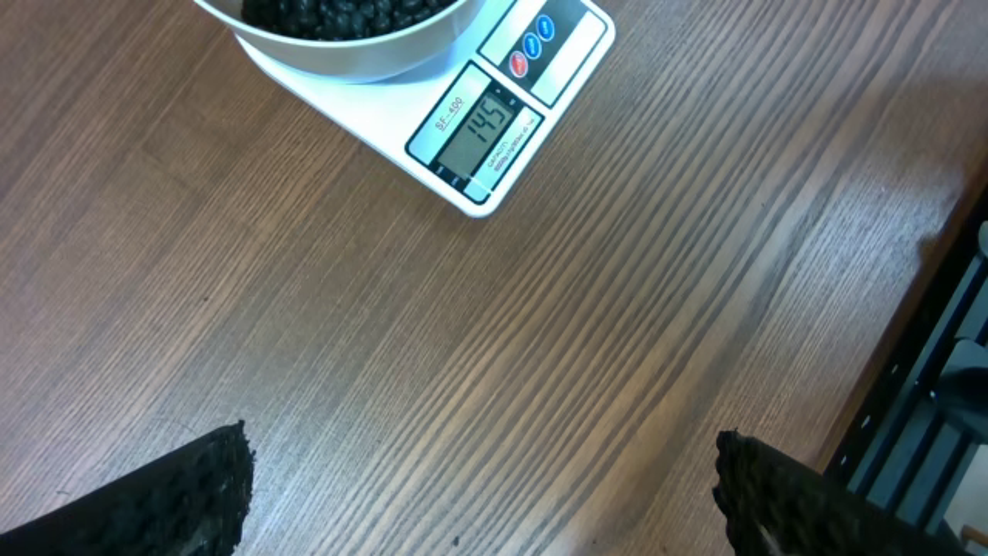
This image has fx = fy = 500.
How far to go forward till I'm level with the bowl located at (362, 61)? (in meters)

about 0.166 m

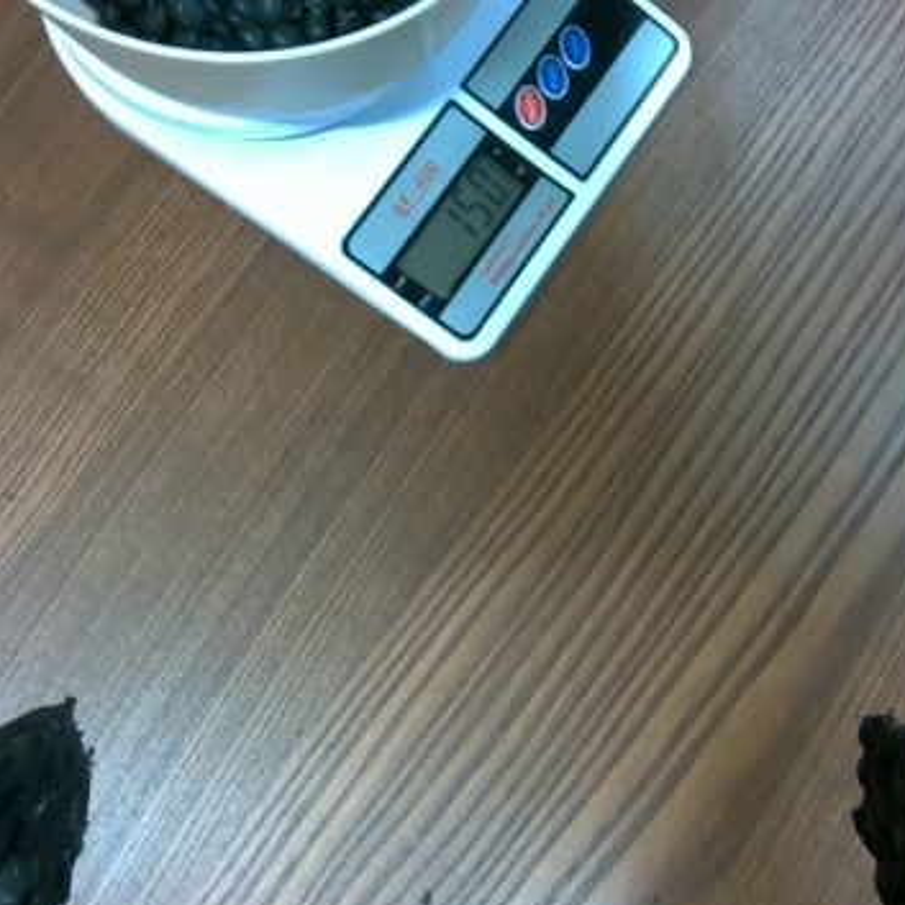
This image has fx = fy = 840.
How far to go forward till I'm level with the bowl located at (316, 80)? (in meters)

about 0.163 m

